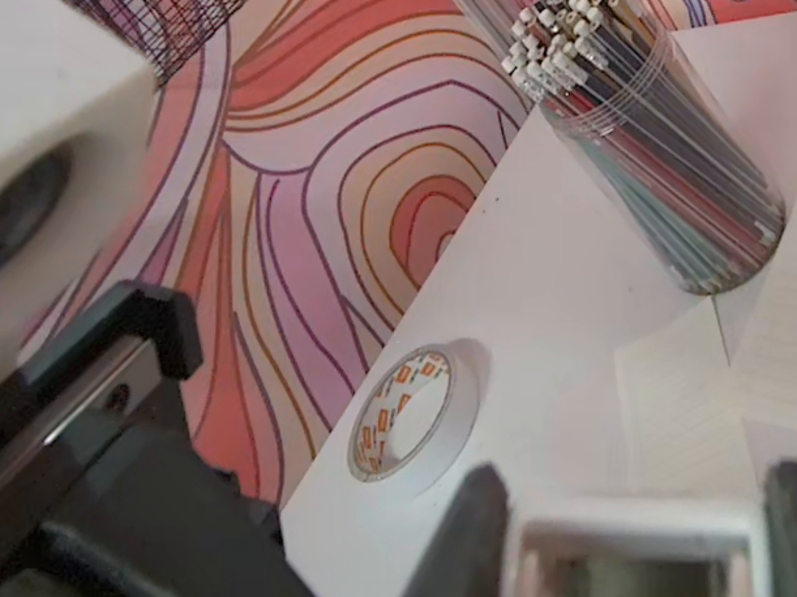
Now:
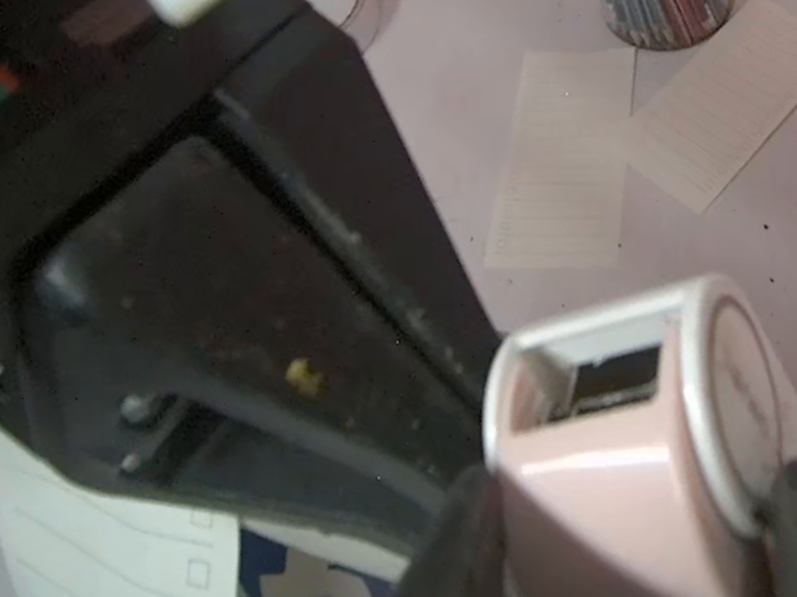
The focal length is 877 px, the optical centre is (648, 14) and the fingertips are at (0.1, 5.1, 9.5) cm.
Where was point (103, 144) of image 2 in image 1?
out of view
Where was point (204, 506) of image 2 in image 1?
out of view
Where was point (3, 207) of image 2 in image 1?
out of view
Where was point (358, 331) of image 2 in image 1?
out of view
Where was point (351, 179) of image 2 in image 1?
[182, 550]
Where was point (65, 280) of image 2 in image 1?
out of view
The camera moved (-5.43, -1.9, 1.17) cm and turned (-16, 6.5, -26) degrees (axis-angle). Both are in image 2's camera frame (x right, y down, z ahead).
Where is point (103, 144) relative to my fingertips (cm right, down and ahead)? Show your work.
Same point in image 1: out of view, so can't triangulate
Depth ≈ 10.1 cm
Right of the camera = (x - centre x) · depth / focal length = (103 - 648) · 10.1 / 877 = -6.3 cm
Down from the camera = (y - centre y) · depth / focal length = (144 - 14) · 10.1 / 877 = 1.5 cm
From the fingertips = (right, down, depth) - fingertips = (-6.3, 1.5, 10.1) - (0.1, 5.1, 9.5) = (-6.4, -3.6, 0.6) cm
Would closing now pinch that exact spot? no
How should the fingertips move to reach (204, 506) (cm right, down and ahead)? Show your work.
Same point in image 1: out of view, so can't triangulate
Depth ≈ 12.9 cm
Right of the camera ≈ -6.5 cm
Down from the camera ≈ 6.8 cm
From the fingertips = (right, down, depth) - fingertips = (-6.5, 6.8, 12.9) - (0.1, 5.1, 9.5) = (-6.6, 1.7, 3.4) cm
Would closing now pinch that exact spot? no
